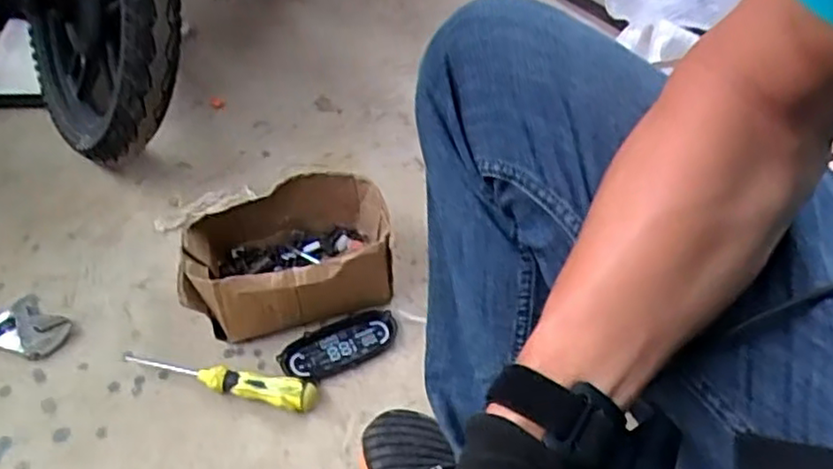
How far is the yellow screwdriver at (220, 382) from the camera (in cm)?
69.5
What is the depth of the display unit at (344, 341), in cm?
73.8
